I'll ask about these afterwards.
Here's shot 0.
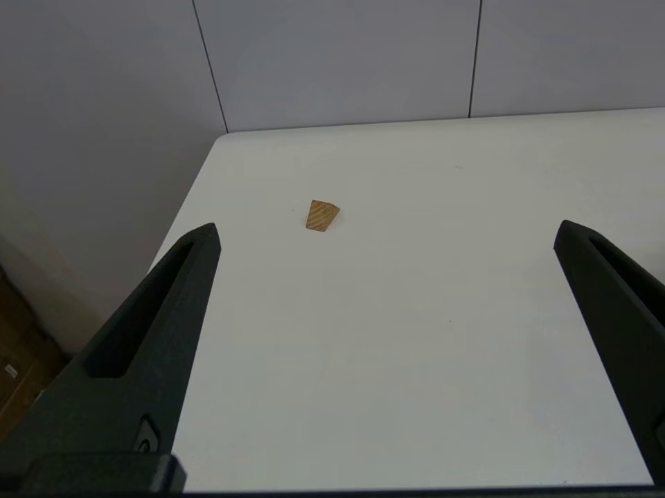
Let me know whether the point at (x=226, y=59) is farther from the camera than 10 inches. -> Yes
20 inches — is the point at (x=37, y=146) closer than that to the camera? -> No
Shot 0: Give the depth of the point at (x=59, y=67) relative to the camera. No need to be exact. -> 28 inches
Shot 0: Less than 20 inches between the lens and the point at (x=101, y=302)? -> No
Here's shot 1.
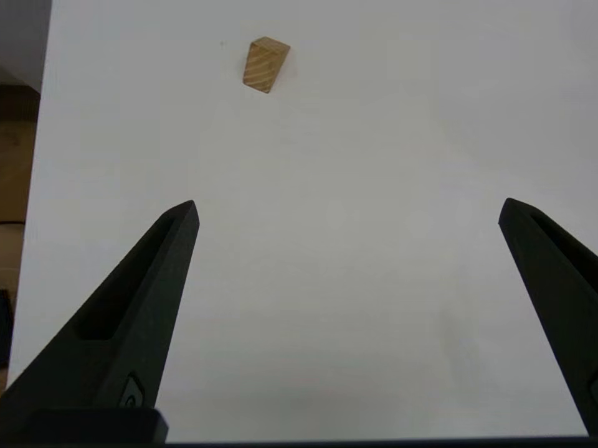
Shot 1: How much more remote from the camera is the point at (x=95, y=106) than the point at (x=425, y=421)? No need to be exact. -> 2 inches
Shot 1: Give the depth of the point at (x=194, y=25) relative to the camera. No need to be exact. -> 14 inches
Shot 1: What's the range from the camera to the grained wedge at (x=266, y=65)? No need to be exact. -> 13 inches
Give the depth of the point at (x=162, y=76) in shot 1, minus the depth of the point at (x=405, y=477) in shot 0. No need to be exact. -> 2 inches
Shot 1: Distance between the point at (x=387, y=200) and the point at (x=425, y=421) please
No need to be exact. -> 7 inches
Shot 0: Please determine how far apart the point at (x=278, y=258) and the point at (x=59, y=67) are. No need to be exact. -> 20 inches
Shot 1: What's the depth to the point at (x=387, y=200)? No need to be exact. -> 13 inches
